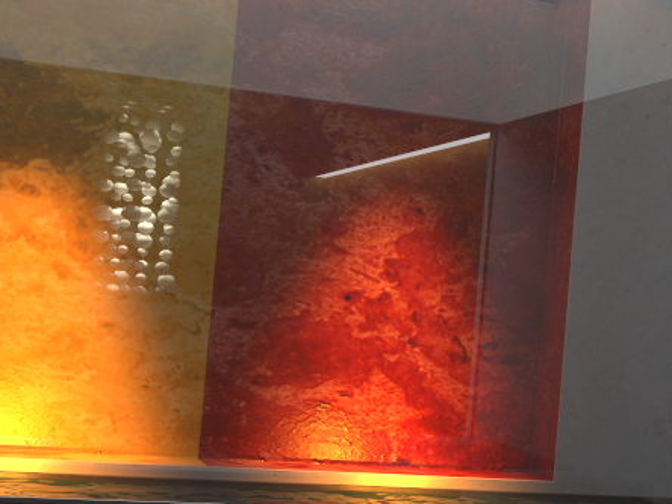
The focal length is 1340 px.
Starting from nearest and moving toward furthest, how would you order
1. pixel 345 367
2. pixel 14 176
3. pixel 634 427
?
pixel 14 176, pixel 345 367, pixel 634 427

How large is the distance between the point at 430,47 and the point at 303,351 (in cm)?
153

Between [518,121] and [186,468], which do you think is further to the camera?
[518,121]

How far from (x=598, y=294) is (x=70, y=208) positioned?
8.31 feet

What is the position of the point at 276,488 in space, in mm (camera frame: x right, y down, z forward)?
(-266, 1056, 6007)

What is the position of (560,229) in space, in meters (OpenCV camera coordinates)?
(1.08, -0.11, 6.41)

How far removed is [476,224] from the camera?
6.29 metres

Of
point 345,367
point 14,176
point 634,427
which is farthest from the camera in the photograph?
point 634,427

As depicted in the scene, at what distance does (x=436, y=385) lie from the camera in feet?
20.4

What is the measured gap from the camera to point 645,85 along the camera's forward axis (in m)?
6.55

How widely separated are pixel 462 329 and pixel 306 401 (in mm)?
818

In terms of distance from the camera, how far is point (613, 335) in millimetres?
6485

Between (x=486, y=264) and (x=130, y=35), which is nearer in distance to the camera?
(x=130, y=35)

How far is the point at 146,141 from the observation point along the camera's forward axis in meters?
5.87

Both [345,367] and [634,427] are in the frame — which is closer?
[345,367]

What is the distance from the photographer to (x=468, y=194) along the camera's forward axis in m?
6.28

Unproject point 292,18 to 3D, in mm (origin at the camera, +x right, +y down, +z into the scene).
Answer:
(-192, -1048, 6059)

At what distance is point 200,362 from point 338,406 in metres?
0.66

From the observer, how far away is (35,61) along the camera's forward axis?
5744 millimetres

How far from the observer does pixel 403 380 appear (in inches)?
243

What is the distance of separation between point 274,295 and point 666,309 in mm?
1985

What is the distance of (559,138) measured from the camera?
21.0ft

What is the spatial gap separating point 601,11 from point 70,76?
2558 mm
